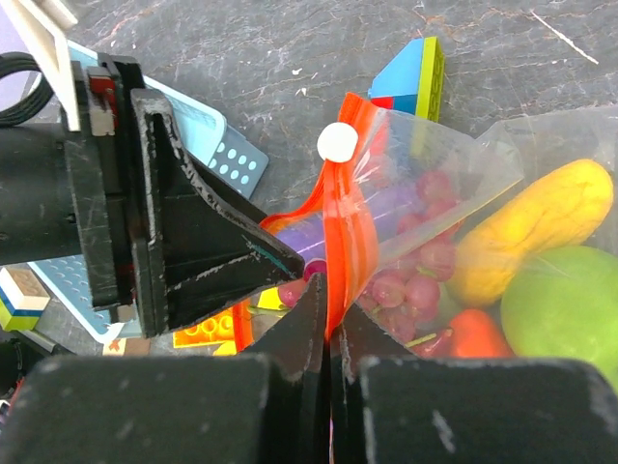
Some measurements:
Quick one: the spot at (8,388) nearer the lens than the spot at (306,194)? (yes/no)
No.

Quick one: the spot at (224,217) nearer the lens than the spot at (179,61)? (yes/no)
Yes.

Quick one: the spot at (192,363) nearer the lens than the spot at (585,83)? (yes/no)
Yes.

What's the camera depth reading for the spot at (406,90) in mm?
315 millimetres.

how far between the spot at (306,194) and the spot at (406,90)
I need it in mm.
124 millimetres.

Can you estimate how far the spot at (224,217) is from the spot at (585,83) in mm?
273 millimetres.

